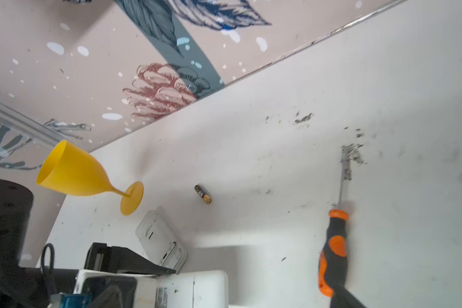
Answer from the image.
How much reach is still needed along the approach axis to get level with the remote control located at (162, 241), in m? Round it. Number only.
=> 0.22
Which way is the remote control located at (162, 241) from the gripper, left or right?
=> left
